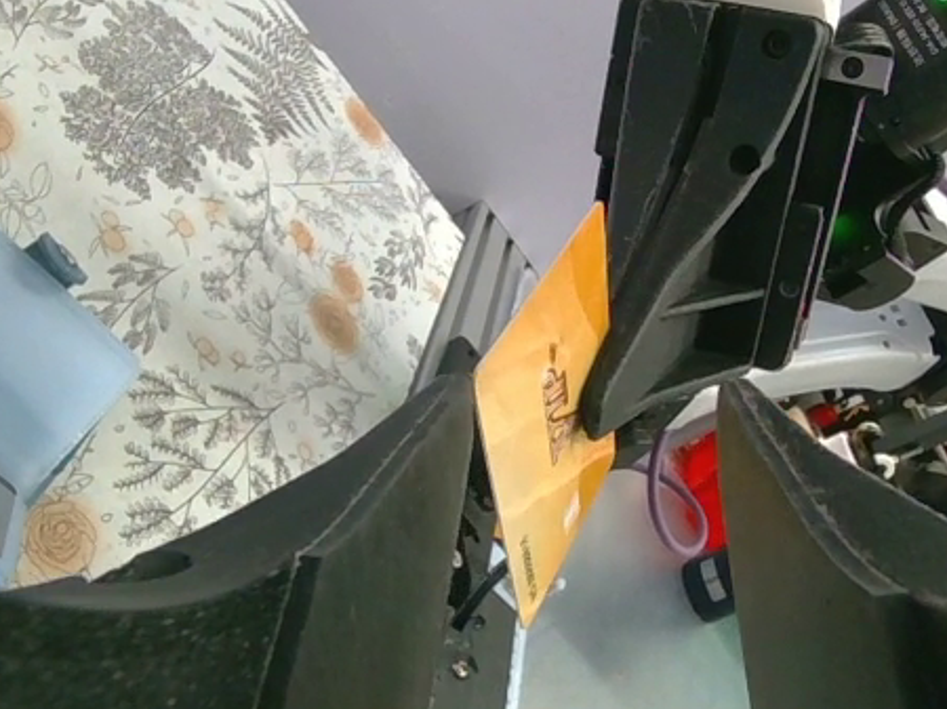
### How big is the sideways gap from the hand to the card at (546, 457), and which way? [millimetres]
Left by 11 millimetres.

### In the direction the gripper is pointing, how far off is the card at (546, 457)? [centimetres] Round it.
Around 1 centimetre.

